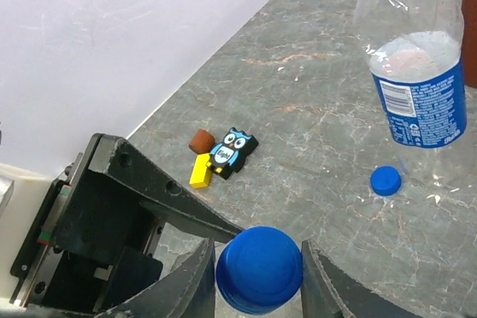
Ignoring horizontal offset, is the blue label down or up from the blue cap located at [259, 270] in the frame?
up
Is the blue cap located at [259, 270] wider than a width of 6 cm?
no
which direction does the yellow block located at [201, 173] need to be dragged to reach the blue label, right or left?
right
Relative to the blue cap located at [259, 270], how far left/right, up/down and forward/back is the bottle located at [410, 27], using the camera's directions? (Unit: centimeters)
right by 9.1 cm, up by 13.0 cm and forward by 9.6 cm
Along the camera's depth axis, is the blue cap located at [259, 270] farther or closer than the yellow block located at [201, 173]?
closer
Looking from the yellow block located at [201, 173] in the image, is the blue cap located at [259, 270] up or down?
down
